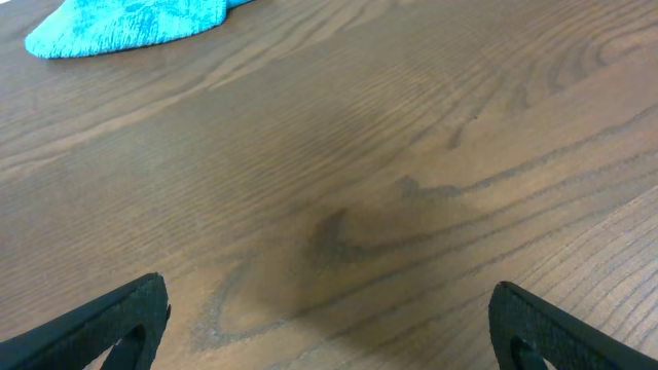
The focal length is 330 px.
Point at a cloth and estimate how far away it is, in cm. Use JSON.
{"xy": [93, 27], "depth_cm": 35.8}
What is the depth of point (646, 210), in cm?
22.2
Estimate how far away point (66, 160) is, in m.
0.299
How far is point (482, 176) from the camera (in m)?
0.247
